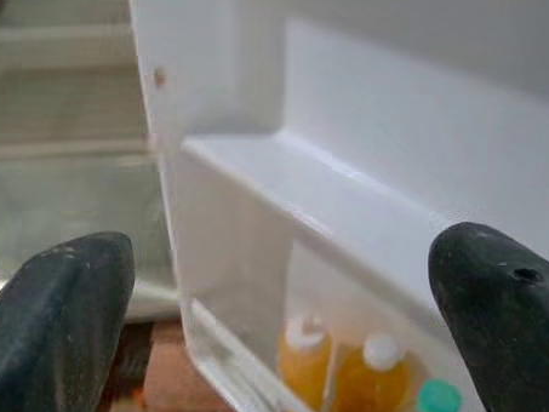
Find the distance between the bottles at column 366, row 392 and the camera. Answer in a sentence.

The bottles at column 366, row 392 appear at a camera distance of 0.412 metres.

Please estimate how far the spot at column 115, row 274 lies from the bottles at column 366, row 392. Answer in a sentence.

Measured in 3D, the distance from the spot at column 115, row 274 to the bottles at column 366, row 392 is 0.372 metres.

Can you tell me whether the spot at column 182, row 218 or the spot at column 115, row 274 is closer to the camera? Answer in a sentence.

Of the spot at column 182, row 218 and the spot at column 115, row 274, the shallower in depth is the spot at column 115, row 274.

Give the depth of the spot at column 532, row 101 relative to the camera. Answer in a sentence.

The spot at column 532, row 101 sits 0.252 metres from the camera.

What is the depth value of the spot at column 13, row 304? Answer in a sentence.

Judging by eye, the spot at column 13, row 304 is 0.063 metres from the camera.

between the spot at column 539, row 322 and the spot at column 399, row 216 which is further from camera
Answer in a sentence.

Depth comparison of the spot at column 539, row 322 and the spot at column 399, row 216: the farther is the spot at column 399, row 216.

